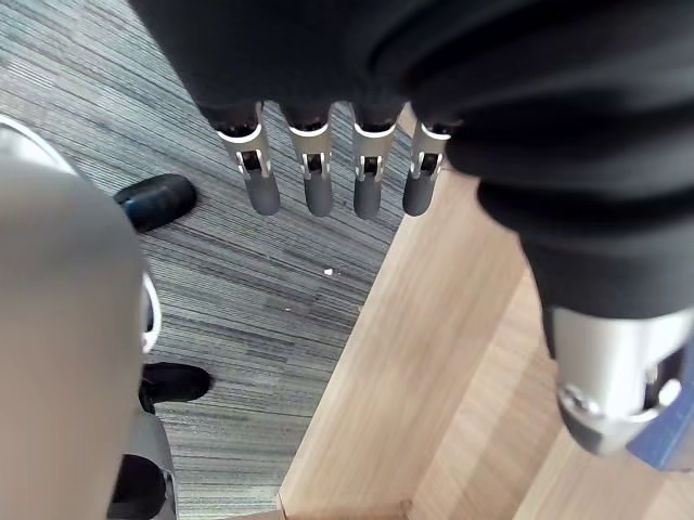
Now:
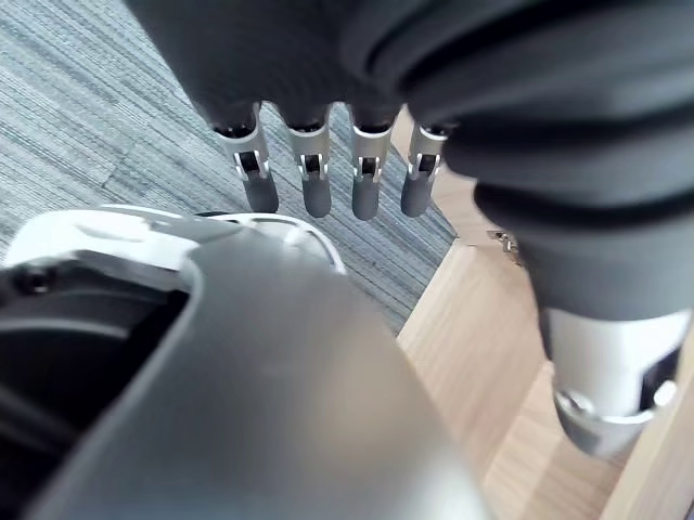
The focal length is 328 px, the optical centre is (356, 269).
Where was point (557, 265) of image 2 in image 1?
on the gripper
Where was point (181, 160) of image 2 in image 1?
[104, 121]
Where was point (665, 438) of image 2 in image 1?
hidden
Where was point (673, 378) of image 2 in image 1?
on the gripper
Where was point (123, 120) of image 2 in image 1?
[25, 86]
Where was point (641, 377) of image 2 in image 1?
on the gripper
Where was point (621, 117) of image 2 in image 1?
on the gripper
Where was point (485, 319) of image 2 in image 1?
[462, 242]
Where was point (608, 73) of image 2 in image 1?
on the gripper
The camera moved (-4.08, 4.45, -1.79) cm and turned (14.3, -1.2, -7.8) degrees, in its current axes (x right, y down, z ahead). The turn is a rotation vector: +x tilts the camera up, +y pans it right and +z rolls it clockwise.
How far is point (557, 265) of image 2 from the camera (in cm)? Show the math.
Same point in image 1: it moves with the camera, so can't triangulate
Estimated depth ≈ 4.9 cm
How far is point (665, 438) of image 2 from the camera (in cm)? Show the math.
Same point in image 1: hidden, so can't triangulate
Estimated depth ≈ 31.4 cm
